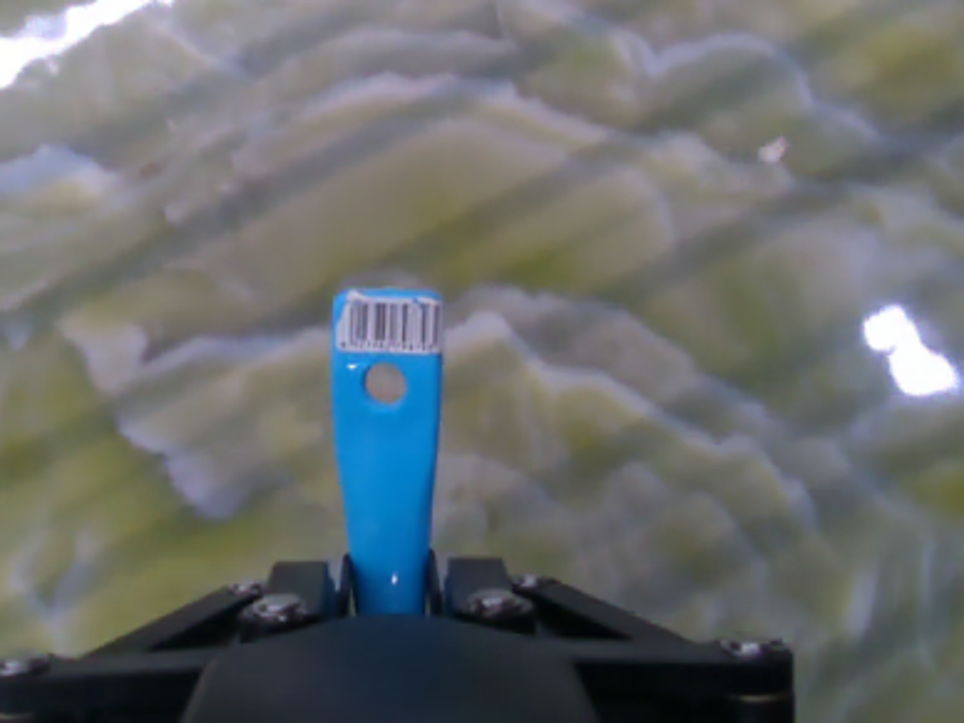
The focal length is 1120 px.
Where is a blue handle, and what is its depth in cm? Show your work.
Pixel: (383, 316)
Edges: (336, 450), (436, 450)
Span in the image = 436 − 336 = 100 px
Actual span ≈ 1.4 cm
Distance = focal length × actual span ÷ span in the image = 1120 × 1.4 ÷ 100 = 15.7 cm
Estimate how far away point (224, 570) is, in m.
0.339
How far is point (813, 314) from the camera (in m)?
0.339
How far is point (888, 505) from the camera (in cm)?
32.9
